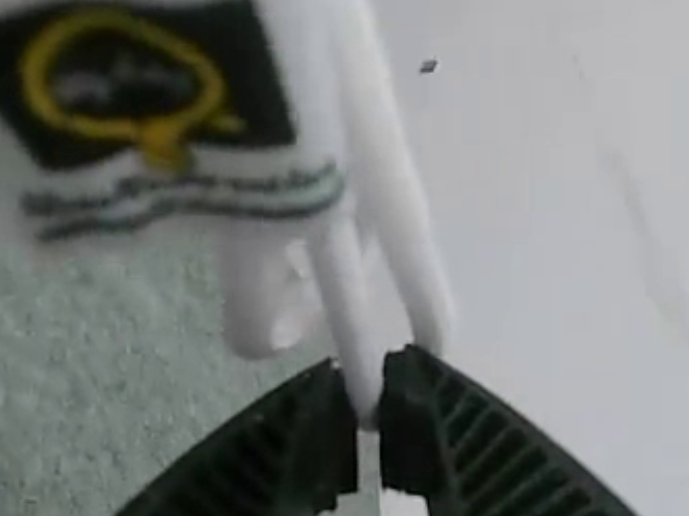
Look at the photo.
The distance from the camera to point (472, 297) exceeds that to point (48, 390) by 252 mm.
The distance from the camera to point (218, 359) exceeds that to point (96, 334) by 83 mm.
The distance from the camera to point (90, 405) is 331 mm.
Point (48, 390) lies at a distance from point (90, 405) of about 21 mm.
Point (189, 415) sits 392 mm from the camera.
